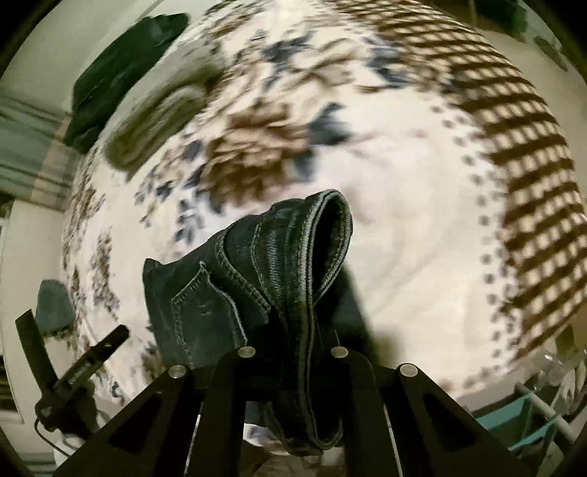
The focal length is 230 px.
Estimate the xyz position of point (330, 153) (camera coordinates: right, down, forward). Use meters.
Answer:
(0.039, -0.094, 0.209)

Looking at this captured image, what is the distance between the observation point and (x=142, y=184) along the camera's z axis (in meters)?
0.364

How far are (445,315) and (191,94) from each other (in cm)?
47.9

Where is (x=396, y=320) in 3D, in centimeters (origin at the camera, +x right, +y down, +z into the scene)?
(9.9, 6.7, 18.9)

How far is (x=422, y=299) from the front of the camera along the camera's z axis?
18.1 centimetres

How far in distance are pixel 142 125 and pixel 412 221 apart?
1.497ft

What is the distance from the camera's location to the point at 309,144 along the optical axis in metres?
0.220

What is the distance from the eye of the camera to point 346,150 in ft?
0.664

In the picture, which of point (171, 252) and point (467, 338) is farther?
point (171, 252)

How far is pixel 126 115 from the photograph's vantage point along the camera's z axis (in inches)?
10.84

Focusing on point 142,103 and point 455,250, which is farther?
point 142,103

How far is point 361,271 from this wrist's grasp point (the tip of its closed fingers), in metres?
0.093

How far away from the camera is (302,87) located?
235mm

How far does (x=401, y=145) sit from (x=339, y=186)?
7.6cm

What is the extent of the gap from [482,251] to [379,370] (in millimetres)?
175

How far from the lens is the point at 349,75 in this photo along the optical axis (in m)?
0.209

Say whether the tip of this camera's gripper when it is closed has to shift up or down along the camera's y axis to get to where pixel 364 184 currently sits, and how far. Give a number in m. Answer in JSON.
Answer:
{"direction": "up", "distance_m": 0.095}

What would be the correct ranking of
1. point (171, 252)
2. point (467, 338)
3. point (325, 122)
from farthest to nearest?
1. point (171, 252)
2. point (325, 122)
3. point (467, 338)

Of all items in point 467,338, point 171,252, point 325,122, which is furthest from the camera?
point 171,252

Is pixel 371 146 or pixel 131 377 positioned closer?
pixel 371 146

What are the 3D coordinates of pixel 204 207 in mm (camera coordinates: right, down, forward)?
(-112, -53, 271)

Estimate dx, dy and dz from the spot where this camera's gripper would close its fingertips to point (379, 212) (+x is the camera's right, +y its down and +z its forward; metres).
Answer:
(0.077, -0.068, 0.059)

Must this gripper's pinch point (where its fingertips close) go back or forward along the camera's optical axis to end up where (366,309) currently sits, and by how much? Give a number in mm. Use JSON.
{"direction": "forward", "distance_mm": 67}

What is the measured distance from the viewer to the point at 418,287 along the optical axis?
0.601 ft

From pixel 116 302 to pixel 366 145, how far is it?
1.674 feet

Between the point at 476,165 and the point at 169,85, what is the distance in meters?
0.454

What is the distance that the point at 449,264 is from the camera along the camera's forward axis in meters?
0.169
